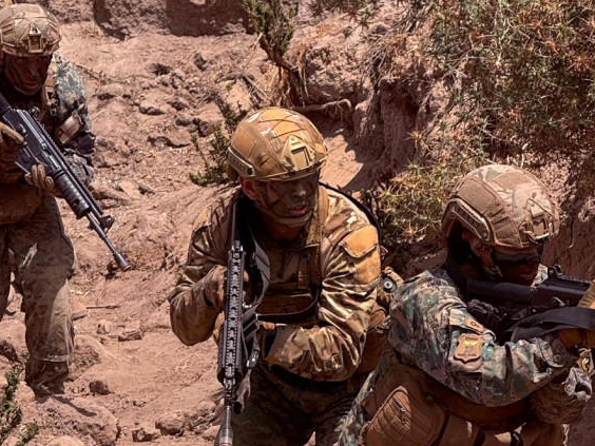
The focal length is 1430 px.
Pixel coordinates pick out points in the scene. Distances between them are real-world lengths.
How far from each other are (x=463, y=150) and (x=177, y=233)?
4.04 m

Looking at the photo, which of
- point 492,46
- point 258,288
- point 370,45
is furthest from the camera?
point 370,45

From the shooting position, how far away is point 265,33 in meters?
12.6

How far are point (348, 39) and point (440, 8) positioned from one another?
320cm

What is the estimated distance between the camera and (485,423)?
15.0 feet

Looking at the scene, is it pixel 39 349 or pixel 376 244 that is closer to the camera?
pixel 376 244

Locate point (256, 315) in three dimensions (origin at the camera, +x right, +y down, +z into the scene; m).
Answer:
(-0.15, 0.35, 5.34)

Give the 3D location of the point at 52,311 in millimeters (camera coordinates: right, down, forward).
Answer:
(-1365, 493, 7886)

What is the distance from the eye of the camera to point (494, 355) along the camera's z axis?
4280 millimetres

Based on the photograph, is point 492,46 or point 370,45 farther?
point 370,45

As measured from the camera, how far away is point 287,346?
5.23 metres

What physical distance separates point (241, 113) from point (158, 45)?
8.09 feet

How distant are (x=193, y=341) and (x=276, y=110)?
0.96m

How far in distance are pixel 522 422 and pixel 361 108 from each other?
21.5 feet

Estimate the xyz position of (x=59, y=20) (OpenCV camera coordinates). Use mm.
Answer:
(-2501, -2129, 14990)

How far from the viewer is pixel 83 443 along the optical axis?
787 centimetres

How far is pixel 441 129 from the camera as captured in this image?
8477 millimetres

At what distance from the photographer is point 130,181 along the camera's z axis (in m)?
13.1

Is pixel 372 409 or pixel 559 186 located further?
pixel 559 186

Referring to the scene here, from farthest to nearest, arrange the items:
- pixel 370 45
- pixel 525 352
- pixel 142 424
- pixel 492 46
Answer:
pixel 370 45, pixel 142 424, pixel 492 46, pixel 525 352

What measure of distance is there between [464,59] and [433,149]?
909 mm

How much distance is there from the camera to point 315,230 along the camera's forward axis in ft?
17.8

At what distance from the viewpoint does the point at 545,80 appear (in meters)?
6.97
